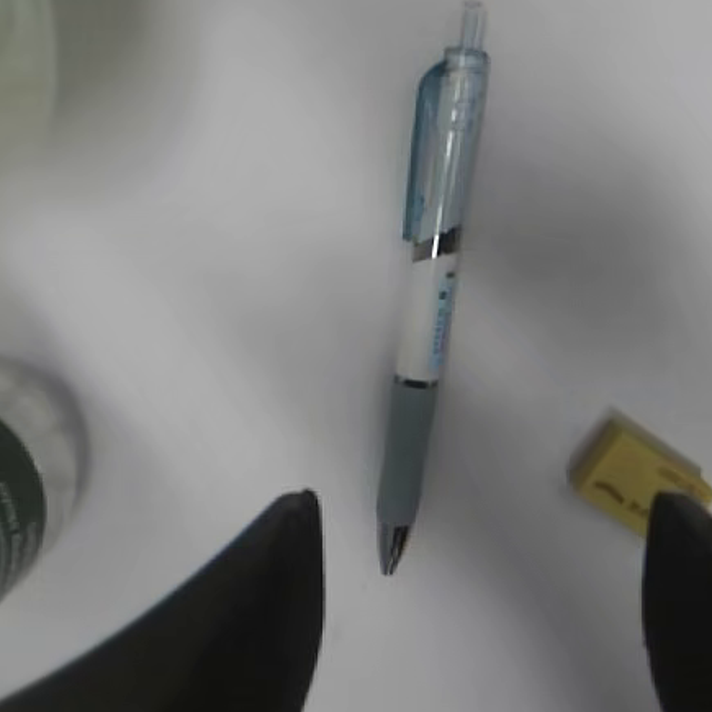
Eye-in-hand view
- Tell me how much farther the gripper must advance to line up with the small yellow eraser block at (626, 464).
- 86 mm.
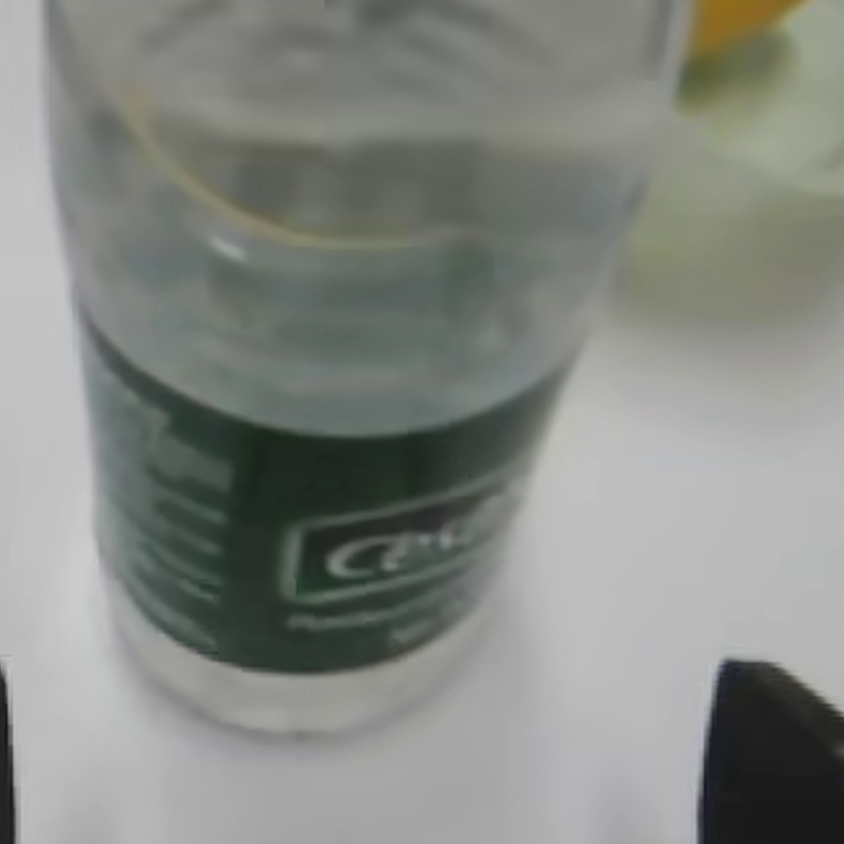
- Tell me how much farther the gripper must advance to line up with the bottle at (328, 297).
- 6 mm.
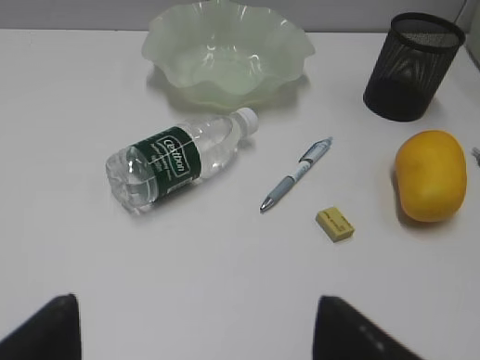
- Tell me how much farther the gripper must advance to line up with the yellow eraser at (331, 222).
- 308 mm.
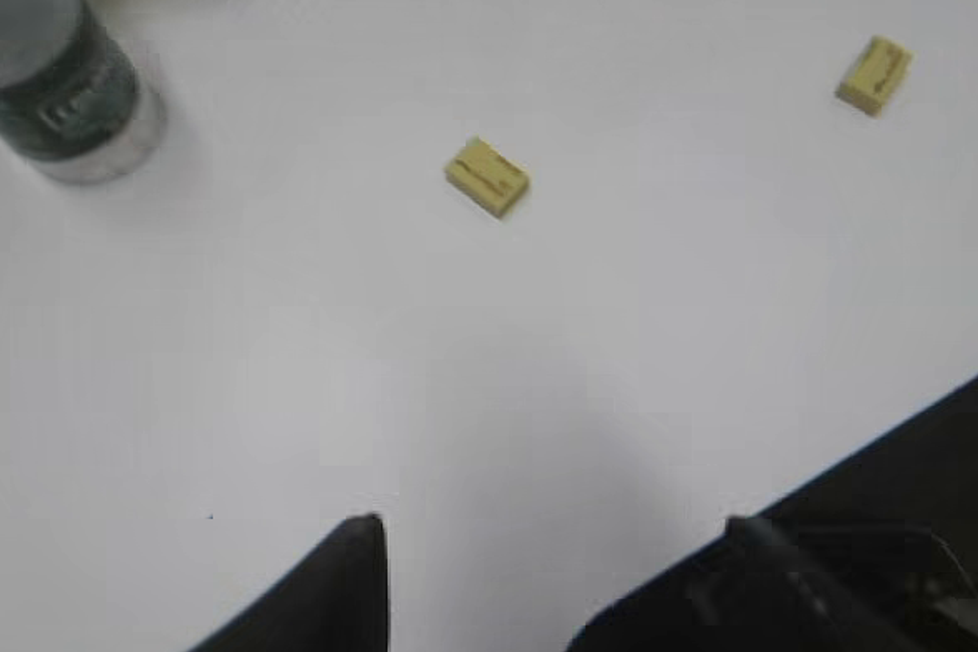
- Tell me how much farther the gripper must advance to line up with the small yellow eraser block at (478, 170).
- 255 mm.
